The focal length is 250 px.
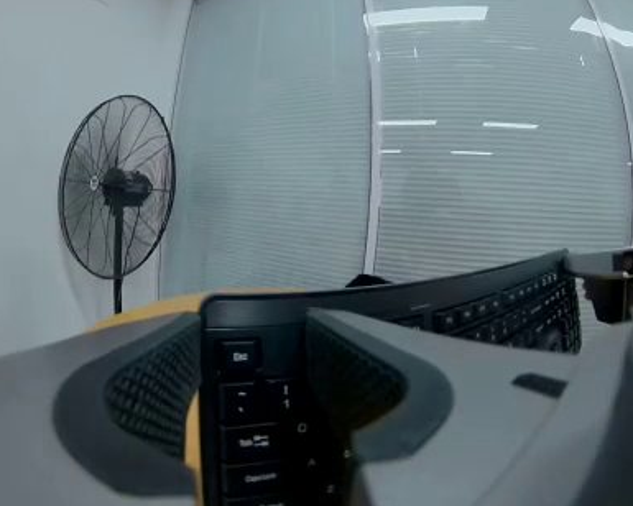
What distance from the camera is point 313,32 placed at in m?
0.803

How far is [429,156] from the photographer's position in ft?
2.715

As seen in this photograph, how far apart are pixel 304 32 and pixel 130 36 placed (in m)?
0.935

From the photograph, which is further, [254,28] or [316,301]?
[254,28]

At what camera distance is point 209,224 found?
106.5 cm

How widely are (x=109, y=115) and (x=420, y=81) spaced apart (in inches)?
47.83

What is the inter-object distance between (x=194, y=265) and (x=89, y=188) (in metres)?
0.600

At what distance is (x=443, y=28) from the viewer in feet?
2.284

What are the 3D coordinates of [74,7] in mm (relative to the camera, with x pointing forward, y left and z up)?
(399, 1014, 1045)

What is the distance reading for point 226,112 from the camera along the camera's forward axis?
95.4cm

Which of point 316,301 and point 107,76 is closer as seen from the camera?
point 316,301

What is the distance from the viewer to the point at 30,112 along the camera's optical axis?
44.2 centimetres

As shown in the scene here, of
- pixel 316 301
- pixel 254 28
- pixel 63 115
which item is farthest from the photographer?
pixel 254 28

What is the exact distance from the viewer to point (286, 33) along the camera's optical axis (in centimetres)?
82.4

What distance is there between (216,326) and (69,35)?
139.6 cm

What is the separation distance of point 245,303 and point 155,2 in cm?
180.2

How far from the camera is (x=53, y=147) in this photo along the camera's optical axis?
581 mm

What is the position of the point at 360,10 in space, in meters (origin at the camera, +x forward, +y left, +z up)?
(0.744, -0.250, 0.973)

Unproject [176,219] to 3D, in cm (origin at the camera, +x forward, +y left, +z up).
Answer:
(110.6, 69.5, 14.9)

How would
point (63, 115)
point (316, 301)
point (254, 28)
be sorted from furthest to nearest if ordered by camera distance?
1. point (254, 28)
2. point (63, 115)
3. point (316, 301)

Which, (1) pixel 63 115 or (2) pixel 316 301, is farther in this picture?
(1) pixel 63 115

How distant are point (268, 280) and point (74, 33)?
1.440m

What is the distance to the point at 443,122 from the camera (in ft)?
2.596
